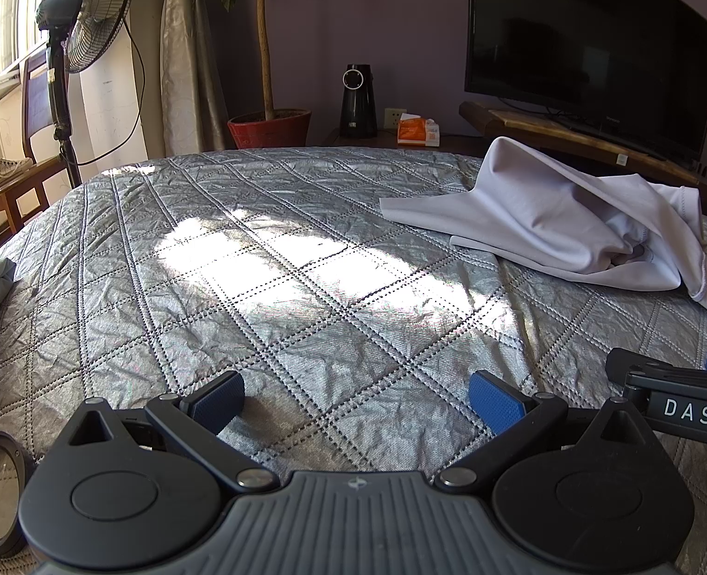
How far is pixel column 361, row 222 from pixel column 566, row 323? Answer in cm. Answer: 16.7
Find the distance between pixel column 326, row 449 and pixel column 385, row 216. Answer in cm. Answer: 18.9
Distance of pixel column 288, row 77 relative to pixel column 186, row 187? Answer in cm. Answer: 100.6
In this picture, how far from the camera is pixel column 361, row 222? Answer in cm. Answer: 24.8
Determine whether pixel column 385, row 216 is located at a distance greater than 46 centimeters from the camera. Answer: no
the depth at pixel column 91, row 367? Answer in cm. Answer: 12.9
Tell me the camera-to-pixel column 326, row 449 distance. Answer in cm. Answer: 11.0
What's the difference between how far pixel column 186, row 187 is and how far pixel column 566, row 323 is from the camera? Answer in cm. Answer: 15.1
